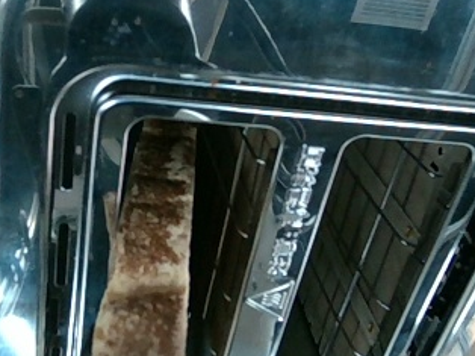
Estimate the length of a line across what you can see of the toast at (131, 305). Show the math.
True size ≈ 2.0 cm
Endpoints: (100, 303), (186, 311)
Apparent size = √((186 − 100)² + (311 − 303)²) = 86 px
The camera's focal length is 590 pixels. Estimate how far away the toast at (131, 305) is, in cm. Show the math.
Distance from the camera = focal length × true size ÷ apparent size = 590 × 2.0 ÷ 86 = 13.7 cm
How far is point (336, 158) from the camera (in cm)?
14.3
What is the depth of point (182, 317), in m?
0.133
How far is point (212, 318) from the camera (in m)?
0.177
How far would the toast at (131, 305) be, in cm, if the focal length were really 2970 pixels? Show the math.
Distance from the camera = focal length × true size ÷ apparent size = 2970 × 2.0 ÷ 86 = 69.1 cm
